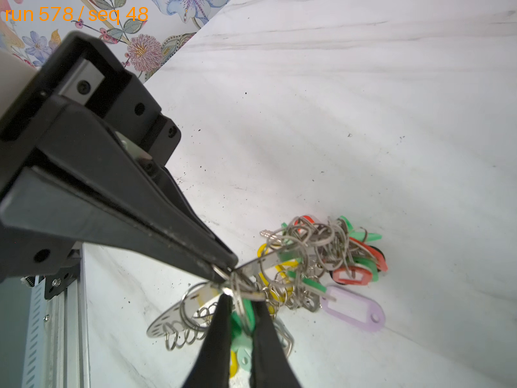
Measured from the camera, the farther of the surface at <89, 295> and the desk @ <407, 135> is the surface at <89, 295>.
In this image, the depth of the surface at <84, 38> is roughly 8cm.
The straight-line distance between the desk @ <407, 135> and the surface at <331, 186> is 9cm.
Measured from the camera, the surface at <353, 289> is 20cm away.
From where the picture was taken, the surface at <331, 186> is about 25cm away.
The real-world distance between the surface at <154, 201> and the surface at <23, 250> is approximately 6cm.
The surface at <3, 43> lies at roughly 39cm from the camera.
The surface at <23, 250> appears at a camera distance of 8cm.
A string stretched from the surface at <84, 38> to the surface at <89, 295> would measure 36cm.
